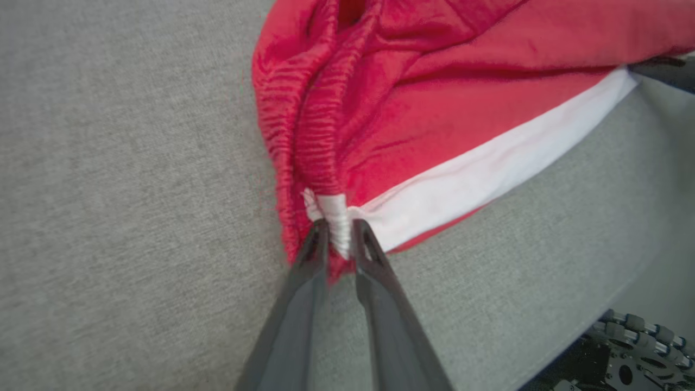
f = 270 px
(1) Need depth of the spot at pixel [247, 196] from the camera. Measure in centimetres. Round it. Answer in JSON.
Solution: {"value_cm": 11}
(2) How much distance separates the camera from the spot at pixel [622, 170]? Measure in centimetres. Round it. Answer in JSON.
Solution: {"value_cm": 17}
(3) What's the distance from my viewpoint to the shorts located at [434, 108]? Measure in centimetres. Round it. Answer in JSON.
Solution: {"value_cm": 13}
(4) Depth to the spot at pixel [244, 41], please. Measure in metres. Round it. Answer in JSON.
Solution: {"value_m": 0.12}
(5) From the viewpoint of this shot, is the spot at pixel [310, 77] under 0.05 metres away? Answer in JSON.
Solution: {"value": false}
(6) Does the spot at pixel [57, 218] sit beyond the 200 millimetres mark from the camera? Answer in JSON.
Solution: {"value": false}
